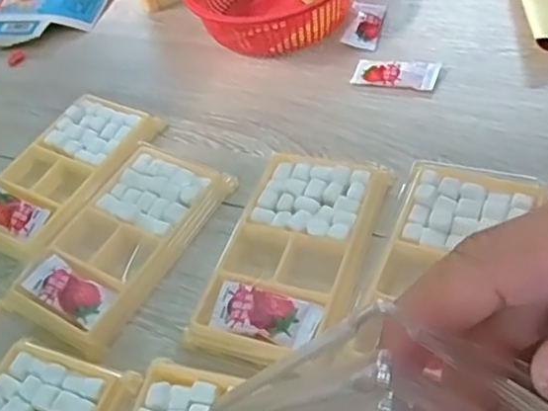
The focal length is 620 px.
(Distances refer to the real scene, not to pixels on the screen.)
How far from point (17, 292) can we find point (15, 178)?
10.0 centimetres

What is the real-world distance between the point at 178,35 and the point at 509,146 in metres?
0.28

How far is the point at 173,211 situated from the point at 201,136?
7.5cm

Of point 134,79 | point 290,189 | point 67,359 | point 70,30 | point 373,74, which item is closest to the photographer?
point 67,359

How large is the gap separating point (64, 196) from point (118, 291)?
89 mm

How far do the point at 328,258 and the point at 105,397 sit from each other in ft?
0.44

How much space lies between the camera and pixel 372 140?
1.300 ft

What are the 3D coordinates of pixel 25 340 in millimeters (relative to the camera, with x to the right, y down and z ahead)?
(-137, 74, 343)

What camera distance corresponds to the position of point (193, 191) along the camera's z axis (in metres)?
0.38

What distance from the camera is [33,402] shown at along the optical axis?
1.029ft

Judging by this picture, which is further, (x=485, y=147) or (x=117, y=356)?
(x=485, y=147)

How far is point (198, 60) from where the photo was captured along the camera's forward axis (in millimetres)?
485

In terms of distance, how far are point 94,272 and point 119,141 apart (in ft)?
0.34

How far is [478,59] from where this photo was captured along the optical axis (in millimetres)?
428

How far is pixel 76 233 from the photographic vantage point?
377 mm

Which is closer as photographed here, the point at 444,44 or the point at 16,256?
the point at 16,256

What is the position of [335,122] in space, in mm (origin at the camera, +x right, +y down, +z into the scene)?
(40, -55, 413)

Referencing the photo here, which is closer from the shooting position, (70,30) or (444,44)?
(444,44)

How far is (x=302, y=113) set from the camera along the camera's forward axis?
16.67 inches

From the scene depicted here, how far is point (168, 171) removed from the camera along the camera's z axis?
0.40 meters

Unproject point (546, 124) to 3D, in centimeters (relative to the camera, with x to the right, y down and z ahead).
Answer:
(16.4, -4.8, 37.6)

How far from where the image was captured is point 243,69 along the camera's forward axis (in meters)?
0.47

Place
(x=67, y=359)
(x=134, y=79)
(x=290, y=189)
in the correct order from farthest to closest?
1. (x=134, y=79)
2. (x=290, y=189)
3. (x=67, y=359)
